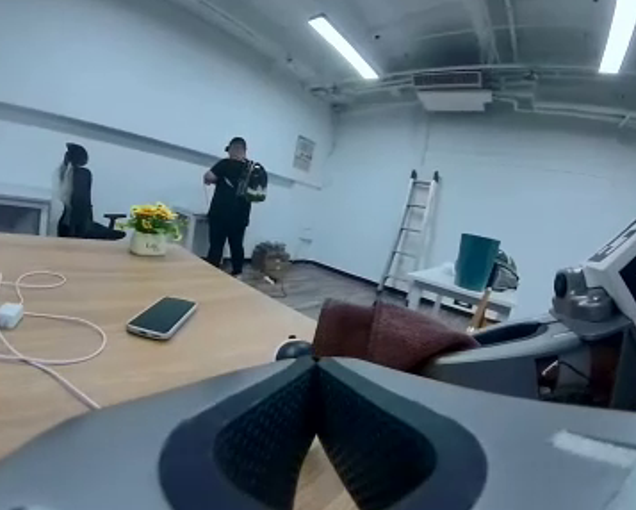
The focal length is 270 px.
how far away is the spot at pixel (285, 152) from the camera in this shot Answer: 4.07 m
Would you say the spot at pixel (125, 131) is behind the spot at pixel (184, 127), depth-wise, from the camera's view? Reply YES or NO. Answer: NO
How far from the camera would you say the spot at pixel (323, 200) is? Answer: 4.84 m
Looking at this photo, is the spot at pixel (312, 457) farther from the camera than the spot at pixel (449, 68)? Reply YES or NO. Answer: NO
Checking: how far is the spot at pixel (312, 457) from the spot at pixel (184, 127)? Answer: 3.44 m
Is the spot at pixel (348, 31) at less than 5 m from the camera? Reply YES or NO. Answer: YES
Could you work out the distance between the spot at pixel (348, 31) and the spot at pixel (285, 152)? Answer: 2.00 m
